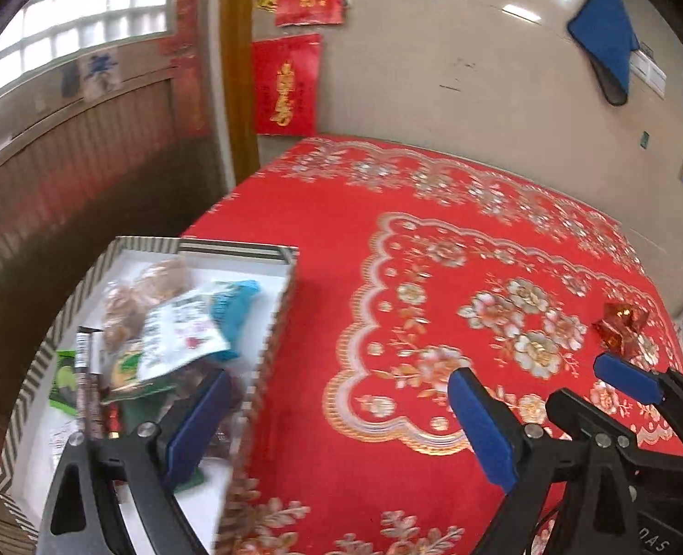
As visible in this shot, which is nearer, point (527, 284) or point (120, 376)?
point (120, 376)

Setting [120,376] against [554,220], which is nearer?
[120,376]

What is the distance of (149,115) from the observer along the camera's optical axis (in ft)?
1.183

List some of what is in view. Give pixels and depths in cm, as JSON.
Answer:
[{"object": "striped box", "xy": [277, 324], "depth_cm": 21.0}, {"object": "tabletop", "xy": [352, 190], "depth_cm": 41.0}]

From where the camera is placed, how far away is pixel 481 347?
0.217m

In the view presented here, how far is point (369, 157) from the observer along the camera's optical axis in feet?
1.703

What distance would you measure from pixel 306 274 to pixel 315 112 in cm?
53.6

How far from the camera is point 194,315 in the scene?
193 millimetres

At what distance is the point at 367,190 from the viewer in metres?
0.410

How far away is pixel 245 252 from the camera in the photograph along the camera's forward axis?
25.9cm

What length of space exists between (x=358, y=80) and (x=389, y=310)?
22.16 inches

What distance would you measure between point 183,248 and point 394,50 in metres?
0.575

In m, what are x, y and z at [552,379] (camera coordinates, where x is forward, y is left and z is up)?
(0.188, -0.189, -0.088)

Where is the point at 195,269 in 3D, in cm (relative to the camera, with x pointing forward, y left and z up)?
(27.5, 15.7, 1.0)

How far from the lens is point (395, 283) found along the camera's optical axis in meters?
0.271

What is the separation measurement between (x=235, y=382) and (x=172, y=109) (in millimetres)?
521

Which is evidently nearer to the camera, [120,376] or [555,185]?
[120,376]

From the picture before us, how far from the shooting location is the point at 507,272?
0.939 ft
